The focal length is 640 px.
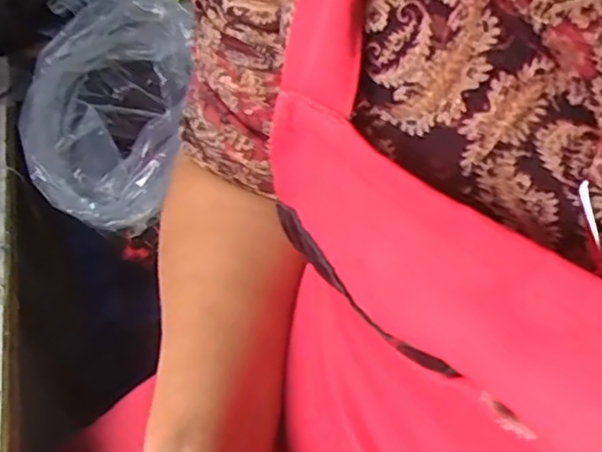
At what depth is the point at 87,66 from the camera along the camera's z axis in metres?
0.76

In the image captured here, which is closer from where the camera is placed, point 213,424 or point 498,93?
point 498,93

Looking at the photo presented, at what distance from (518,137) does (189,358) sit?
0.17 m

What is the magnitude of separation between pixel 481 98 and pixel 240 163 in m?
0.18

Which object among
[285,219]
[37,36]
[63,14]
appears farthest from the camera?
[37,36]

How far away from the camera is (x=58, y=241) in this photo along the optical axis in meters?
0.79

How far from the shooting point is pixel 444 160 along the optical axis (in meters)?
0.18

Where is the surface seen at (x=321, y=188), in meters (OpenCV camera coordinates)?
(0.007, -0.012, 0.207)

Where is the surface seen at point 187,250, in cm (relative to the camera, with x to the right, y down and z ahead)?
(-6.0, 1.3, 33.6)

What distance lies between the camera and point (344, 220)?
0.629 ft

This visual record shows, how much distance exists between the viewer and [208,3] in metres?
0.27

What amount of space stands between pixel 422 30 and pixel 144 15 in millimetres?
608

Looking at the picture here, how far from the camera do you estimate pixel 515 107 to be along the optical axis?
0.17 metres

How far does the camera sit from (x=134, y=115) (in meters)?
0.78

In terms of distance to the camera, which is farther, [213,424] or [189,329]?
[189,329]

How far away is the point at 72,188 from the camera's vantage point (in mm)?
690

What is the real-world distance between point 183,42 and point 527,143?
59.6 cm

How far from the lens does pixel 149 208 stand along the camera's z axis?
0.65 m

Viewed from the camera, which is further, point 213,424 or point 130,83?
point 130,83

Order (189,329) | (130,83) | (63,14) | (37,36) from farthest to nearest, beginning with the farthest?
(37,36)
(63,14)
(130,83)
(189,329)

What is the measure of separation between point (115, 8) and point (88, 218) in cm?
25.5

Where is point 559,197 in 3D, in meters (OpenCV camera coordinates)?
(0.066, -0.007, 0.165)

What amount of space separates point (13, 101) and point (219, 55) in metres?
0.79
